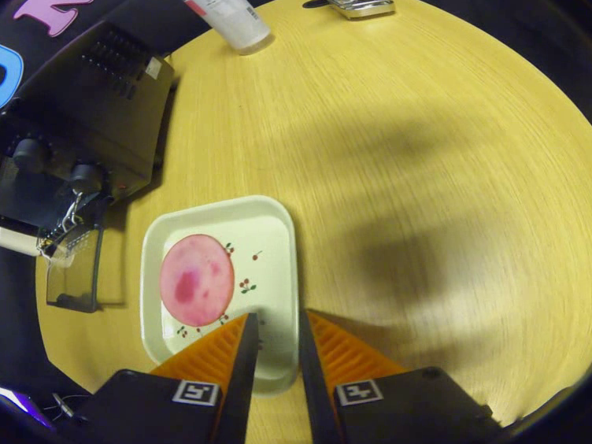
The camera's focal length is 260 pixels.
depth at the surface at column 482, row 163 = 13.1 cm
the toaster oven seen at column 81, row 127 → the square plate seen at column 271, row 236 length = 19.9 cm
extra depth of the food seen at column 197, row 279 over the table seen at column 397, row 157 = 2.8 cm
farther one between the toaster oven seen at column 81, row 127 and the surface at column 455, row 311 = The toaster oven seen at column 81, row 127
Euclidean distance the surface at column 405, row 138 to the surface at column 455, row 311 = 13.1 cm
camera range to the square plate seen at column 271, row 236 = 17.8 cm
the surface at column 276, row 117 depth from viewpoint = 21.1 cm
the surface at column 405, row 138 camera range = 15.8 cm
